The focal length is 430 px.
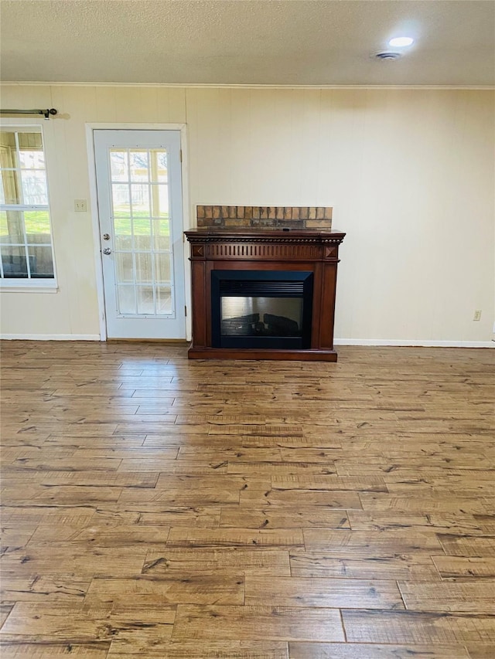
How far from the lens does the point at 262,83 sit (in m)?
3.80

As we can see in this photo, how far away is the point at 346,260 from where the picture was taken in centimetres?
422

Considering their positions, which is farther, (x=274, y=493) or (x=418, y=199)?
(x=418, y=199)

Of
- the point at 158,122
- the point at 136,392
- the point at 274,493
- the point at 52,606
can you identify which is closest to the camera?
the point at 52,606

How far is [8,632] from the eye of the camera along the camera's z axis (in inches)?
55.1

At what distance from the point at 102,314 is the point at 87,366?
822 mm

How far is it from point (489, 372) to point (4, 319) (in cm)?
465

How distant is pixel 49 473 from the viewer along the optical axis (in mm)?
2227

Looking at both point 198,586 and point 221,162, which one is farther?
point 221,162

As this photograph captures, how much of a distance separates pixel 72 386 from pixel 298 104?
313 cm

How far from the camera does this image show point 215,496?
2.06 meters

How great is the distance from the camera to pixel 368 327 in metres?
4.39

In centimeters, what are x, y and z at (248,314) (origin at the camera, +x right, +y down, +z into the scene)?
(1, -14, 398)

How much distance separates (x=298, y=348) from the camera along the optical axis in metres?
3.96

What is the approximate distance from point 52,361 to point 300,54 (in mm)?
3186

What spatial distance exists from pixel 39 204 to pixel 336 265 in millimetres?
2898

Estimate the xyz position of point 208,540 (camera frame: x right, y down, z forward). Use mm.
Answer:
(-161, 871, 1785)

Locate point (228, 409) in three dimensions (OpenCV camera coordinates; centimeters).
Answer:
(-13, 55, 295)

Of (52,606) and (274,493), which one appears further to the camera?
(274,493)

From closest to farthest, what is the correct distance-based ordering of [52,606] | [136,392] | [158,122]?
[52,606] → [136,392] → [158,122]

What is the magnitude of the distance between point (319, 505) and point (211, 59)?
310 cm

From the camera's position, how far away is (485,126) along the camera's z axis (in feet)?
13.0

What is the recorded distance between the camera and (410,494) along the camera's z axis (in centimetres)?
211
